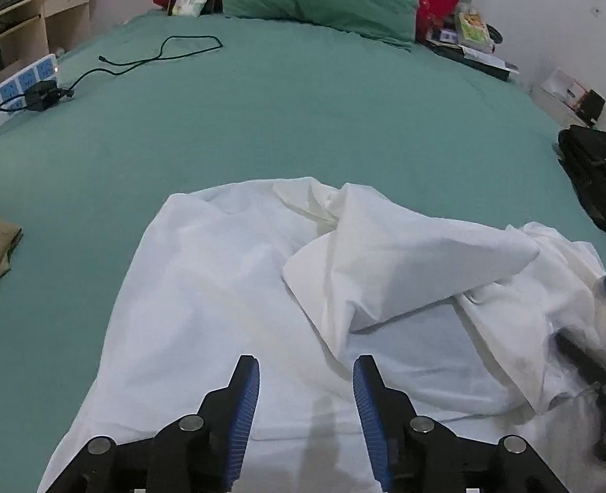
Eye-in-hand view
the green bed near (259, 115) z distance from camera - 344 mm.
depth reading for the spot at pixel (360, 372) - 101 mm.
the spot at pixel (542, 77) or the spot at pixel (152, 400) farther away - The spot at pixel (542, 77).
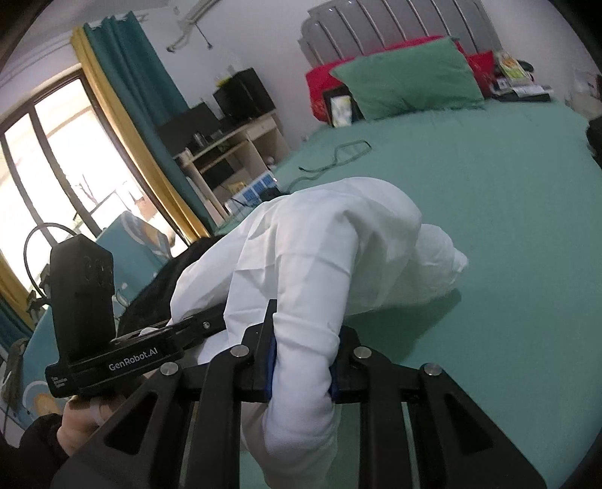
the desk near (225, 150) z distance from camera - 1606 mm.
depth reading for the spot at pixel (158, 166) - 1258 mm.
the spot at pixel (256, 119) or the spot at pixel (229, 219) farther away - The spot at pixel (256, 119).
